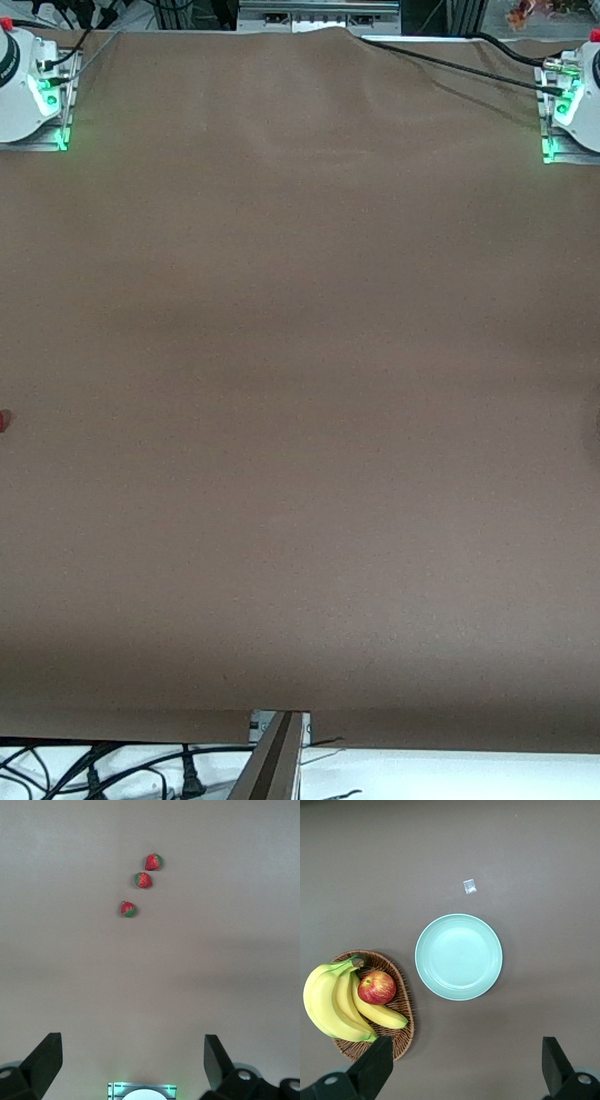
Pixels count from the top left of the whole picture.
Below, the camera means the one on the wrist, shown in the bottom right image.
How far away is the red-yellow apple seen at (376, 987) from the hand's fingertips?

about 44.1cm

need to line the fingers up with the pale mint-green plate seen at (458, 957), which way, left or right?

left

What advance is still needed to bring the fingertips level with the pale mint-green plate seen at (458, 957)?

about 42.8cm

